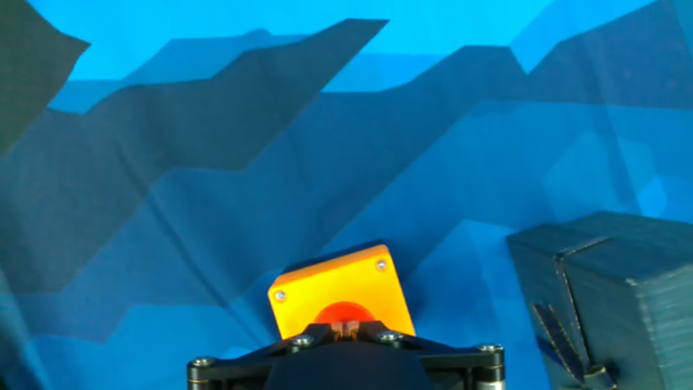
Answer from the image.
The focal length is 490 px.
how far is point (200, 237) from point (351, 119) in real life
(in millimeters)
142 mm
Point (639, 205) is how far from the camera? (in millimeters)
Approximately 356 mm.
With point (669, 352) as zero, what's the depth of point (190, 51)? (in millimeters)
Looks like 144 mm.
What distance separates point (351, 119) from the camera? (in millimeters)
It's roughly 356 mm from the lens.
